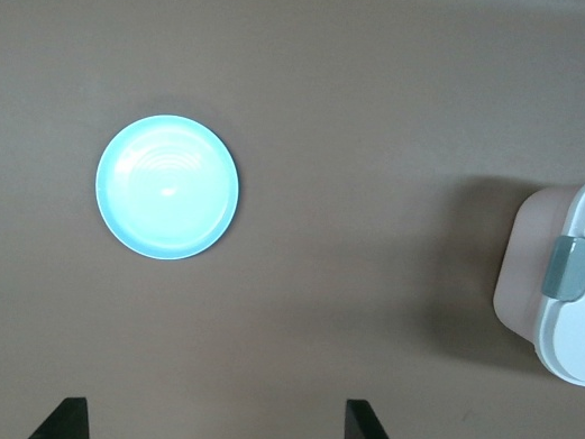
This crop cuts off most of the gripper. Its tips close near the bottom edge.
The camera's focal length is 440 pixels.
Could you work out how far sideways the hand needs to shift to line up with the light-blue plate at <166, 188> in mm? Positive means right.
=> -92
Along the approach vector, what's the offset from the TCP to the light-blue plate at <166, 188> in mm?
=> 419
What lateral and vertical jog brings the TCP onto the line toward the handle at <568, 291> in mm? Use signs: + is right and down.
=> [339, -6]
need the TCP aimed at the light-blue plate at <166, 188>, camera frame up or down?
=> up
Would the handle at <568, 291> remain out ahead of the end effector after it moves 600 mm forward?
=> no
